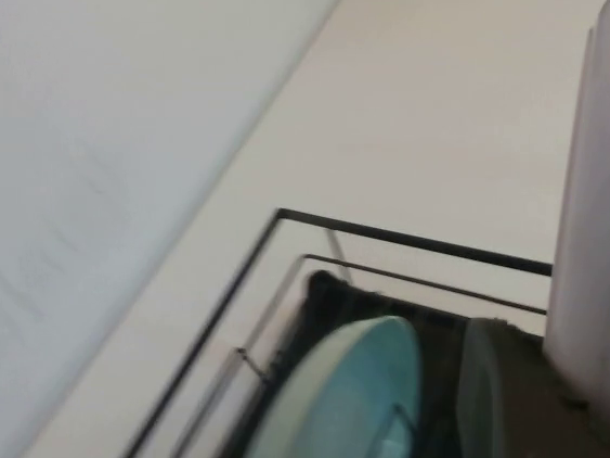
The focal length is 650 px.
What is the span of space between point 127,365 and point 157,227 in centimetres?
13.0

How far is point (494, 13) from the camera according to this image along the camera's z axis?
0.69m

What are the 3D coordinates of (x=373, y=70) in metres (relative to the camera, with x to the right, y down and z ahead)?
(0.073, -0.171, 0.712)

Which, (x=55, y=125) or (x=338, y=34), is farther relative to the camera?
(x=338, y=34)

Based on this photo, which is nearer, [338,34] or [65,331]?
[65,331]

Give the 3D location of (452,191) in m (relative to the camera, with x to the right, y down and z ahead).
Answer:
(0.129, -0.033, 0.580)

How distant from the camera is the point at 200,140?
647mm

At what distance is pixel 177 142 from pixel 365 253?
208 millimetres

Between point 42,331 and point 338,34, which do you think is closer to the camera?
point 42,331

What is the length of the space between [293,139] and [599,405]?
0.61m

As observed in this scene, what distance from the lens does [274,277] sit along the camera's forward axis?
23.56 inches

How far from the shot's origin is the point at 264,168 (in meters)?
0.69

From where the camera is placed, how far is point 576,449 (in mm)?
81

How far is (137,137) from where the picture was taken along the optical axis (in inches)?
22.81

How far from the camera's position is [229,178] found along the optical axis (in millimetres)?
698

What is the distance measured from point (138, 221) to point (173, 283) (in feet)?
0.24

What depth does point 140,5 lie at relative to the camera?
550 mm
